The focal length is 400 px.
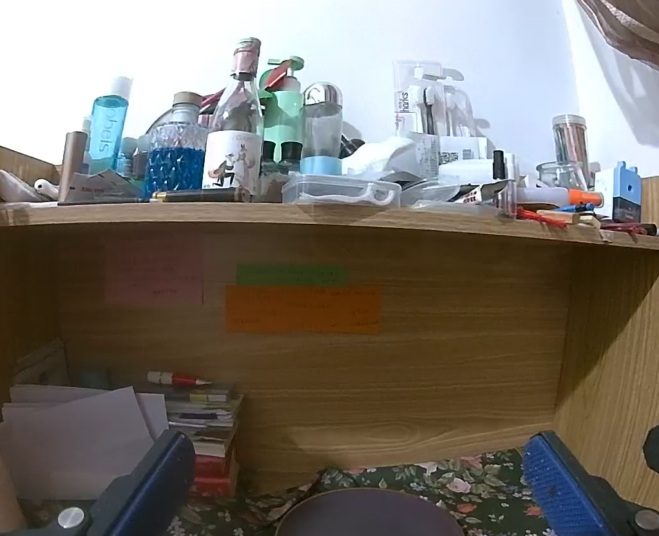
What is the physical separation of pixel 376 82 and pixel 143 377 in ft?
1.722

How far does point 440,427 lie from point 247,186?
43.9 cm

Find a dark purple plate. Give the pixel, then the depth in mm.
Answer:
[379, 524], 369 mm

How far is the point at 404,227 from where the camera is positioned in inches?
12.09

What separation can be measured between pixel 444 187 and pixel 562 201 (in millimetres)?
152

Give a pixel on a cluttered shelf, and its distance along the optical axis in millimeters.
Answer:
(296,214), 297 millimeters

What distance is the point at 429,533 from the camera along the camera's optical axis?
1.123 feet

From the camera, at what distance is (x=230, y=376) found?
1.657ft

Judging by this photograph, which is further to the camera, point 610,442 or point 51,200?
point 610,442

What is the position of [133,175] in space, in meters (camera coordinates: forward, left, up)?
(0.418, 0.230, 0.113)

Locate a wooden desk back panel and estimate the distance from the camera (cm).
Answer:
[392,395], 52.9 cm

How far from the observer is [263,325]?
0.508m

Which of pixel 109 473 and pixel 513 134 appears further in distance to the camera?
pixel 513 134

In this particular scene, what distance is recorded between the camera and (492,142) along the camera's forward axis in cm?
55.2

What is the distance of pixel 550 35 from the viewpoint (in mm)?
559

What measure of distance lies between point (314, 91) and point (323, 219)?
0.632ft

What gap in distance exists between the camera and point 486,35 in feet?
1.795

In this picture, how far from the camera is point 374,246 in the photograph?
52.0cm

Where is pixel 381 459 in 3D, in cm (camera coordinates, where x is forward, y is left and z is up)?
(52.8, -7.4, -27.8)

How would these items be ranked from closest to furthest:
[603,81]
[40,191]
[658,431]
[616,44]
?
[658,431], [40,191], [616,44], [603,81]
